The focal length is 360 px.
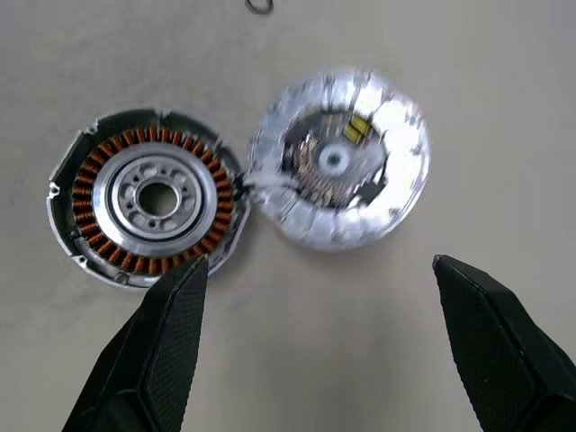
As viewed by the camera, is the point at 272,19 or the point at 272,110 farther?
the point at 272,19

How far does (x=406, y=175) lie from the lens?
0.151 metres

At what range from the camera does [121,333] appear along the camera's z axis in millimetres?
70

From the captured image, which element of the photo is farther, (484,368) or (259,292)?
(259,292)

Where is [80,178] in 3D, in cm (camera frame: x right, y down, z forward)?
(-9.4, -1.7, 16.5)

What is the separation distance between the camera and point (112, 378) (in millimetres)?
61

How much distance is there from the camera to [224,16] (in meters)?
0.217

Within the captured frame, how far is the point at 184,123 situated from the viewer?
0.185 meters

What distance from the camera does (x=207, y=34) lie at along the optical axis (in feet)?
0.693

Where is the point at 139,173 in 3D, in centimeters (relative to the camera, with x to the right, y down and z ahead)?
(-7.0, -2.1, 17.5)

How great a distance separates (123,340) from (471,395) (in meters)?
0.078

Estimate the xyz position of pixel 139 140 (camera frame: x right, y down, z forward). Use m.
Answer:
(-0.072, -0.037, 0.177)

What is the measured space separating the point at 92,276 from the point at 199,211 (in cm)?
5.6

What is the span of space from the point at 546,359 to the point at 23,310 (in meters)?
0.188

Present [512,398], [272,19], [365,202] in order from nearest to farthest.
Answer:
[512,398] < [365,202] < [272,19]

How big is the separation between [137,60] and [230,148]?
7.2cm

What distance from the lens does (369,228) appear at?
0.497 feet

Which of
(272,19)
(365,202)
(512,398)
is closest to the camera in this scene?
(512,398)

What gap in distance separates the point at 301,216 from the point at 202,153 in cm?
6.4

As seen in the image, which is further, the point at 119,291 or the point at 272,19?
the point at 272,19

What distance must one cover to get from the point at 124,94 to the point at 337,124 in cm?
11.6

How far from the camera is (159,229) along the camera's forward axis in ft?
0.573

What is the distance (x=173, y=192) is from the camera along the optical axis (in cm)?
18.3
